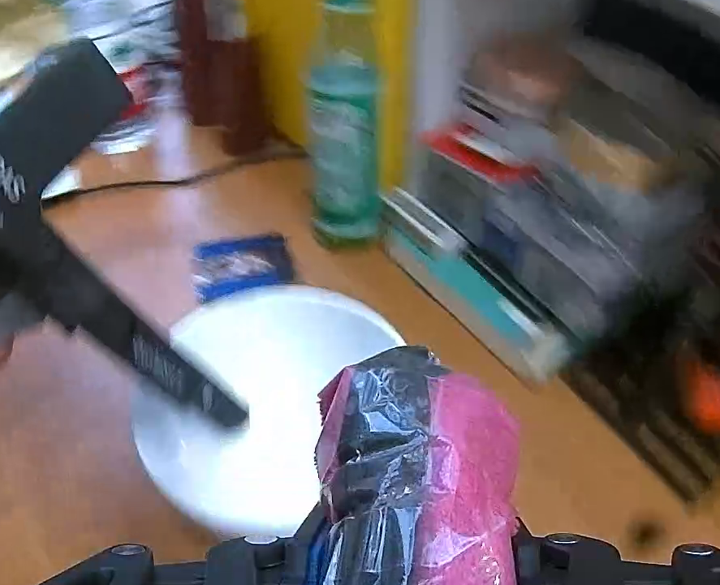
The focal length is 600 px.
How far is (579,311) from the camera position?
0.29 meters

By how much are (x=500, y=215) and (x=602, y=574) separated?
253 millimetres

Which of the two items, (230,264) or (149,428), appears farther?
(230,264)

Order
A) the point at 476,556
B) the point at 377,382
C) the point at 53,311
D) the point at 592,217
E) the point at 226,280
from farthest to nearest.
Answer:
1. the point at 226,280
2. the point at 592,217
3. the point at 53,311
4. the point at 377,382
5. the point at 476,556

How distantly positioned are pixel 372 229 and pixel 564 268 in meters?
0.14

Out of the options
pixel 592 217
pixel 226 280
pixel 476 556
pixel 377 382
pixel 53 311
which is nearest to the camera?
pixel 476 556

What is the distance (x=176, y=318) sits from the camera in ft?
1.15

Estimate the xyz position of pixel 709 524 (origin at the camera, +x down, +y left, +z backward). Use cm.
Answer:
(11.1, -17.2, -24.7)

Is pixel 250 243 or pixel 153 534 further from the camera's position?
pixel 250 243

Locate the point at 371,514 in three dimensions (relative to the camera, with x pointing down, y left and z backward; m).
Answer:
(0.036, -0.002, -0.094)

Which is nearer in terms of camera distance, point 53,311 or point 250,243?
point 53,311

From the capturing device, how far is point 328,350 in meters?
0.27

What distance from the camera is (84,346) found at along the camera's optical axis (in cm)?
34.1

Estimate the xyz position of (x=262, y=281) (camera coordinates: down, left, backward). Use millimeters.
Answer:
(-7, 60, -373)

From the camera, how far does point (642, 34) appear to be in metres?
0.31

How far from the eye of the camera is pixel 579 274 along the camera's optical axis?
28.0 cm

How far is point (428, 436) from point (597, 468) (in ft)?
0.68

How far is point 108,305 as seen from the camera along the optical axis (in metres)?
0.21

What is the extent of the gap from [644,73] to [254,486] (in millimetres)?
288

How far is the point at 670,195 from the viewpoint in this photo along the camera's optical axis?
0.859 ft

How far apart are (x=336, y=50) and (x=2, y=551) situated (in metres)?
0.31

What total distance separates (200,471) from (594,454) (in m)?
0.19

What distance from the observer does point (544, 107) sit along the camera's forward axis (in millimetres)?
281
